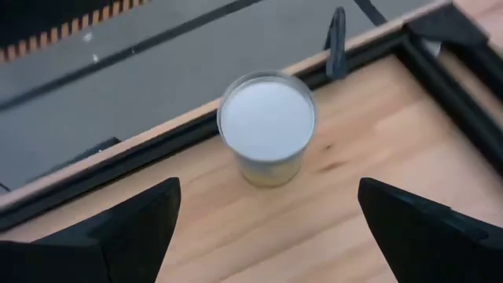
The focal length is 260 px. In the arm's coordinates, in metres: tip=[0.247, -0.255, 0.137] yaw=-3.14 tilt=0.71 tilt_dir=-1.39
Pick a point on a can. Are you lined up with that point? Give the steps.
Can: pixel (266, 113)
Where the gripper would land if it went straight down: (283, 213)
Offset right in the image ≈ -0.007 m
Offset up in the image ≈ 0.060 m
Image right, in the arm's axes = (cos(yaw), sin(yaw)) = (cos(-3.14), sin(-3.14)) = (-1.000, -0.002)
Image up, in the arm's axes = (-sin(yaw), cos(yaw)) = (0.002, -1.000)
Move = offset right · image right + offset up · image up = -0.007 · (-1.000, -0.002) + 0.060 · (0.002, -1.000) = (0.007, -0.060) m
Goal = tip + move = (0.247, -0.255) + (0.007, -0.060) = (0.254, -0.315) m
Distance to move = √(0.007² + (-0.060)²) = 0.060 m
Lined up (within 0.02 m)? 0.060 ≥ 0.02, so no
